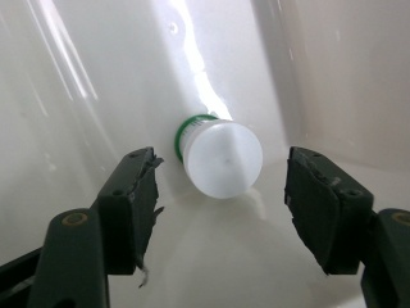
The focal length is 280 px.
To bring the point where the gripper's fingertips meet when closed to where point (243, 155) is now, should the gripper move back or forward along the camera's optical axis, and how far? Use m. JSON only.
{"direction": "forward", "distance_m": 0.031}

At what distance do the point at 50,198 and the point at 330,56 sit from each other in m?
0.213

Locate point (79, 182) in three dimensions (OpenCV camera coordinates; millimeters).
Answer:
(-84, 19, 183)

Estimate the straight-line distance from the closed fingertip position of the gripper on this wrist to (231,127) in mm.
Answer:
34

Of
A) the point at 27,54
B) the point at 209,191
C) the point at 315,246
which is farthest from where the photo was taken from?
the point at 27,54

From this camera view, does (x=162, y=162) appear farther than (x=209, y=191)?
Yes

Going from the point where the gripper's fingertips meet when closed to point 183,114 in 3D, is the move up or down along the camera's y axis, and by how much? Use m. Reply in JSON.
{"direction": "up", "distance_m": 0.033}

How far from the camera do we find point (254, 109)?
0.654 ft

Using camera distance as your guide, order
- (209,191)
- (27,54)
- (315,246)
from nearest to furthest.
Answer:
(315,246) → (209,191) → (27,54)

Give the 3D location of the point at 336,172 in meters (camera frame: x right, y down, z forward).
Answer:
(0.038, 0.005, 0.082)

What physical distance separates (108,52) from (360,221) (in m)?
0.163

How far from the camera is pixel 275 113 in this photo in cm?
20.3

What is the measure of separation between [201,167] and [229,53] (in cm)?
9.0

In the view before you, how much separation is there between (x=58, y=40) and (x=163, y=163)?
0.100 m

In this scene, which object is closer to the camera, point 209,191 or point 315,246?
point 315,246

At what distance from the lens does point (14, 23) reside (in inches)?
6.22

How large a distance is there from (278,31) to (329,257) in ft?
0.535

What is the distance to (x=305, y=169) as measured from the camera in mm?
88

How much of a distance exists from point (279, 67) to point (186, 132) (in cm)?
8.3

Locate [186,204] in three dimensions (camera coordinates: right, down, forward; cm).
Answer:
(-1.3, 3.6, 19.6)

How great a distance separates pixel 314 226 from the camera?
8.2cm

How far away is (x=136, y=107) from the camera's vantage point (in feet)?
0.596

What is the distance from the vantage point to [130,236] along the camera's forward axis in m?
0.073

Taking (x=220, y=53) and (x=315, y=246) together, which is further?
(x=220, y=53)

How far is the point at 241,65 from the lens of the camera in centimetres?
19.1

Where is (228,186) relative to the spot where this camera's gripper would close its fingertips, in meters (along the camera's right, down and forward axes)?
(0.006, 0.010, 0.031)

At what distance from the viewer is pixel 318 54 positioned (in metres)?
0.198
